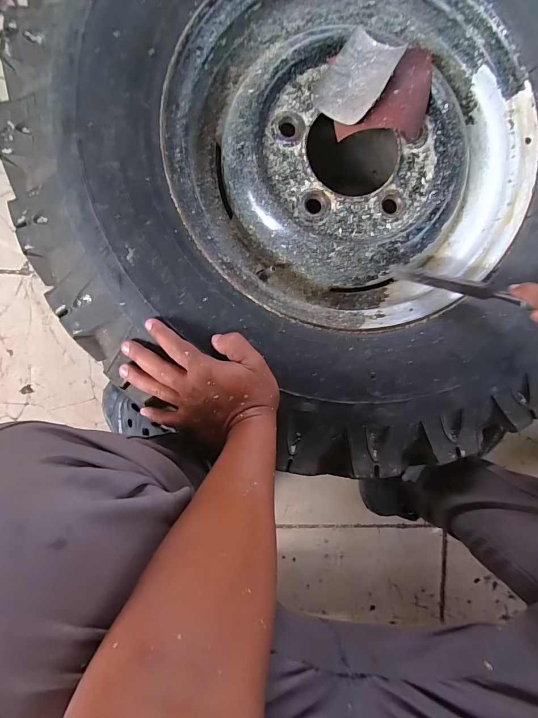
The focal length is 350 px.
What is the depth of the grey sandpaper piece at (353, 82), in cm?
41.0
